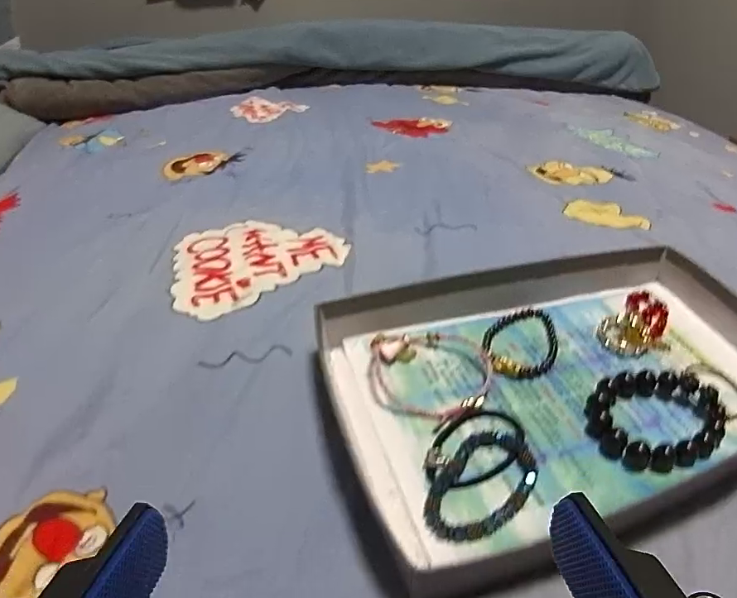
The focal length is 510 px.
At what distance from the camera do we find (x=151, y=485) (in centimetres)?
22.8

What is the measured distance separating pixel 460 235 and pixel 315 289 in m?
0.153

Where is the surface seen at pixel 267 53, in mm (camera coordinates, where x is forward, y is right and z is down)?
(1046, -223, -563)

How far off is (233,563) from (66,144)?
847 mm

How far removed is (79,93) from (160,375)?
3.245 feet

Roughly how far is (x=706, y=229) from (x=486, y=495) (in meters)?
0.460

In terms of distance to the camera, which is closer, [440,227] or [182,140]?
[440,227]

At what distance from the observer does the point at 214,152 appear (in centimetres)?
69.1

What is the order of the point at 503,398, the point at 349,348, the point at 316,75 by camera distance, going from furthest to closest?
the point at 316,75 > the point at 349,348 > the point at 503,398

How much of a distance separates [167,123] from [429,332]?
0.746m

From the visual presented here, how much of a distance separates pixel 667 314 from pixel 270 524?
1.025 ft

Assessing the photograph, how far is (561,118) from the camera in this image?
892 millimetres

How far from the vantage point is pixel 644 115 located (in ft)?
3.295

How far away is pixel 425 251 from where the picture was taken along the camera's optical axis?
0.432 meters

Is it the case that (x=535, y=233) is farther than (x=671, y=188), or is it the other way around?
(x=671, y=188)

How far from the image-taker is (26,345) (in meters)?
0.320

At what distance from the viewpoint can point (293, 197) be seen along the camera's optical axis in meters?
0.539

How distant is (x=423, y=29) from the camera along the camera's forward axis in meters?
1.133

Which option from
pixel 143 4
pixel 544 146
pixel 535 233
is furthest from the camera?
pixel 143 4

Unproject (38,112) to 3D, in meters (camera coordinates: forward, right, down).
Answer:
(0.946, -0.750, -0.461)

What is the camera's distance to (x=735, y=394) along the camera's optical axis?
27.0 cm

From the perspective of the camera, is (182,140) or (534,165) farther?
(182,140)

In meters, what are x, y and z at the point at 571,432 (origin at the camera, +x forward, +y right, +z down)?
(0.257, 0.112, 0.070)
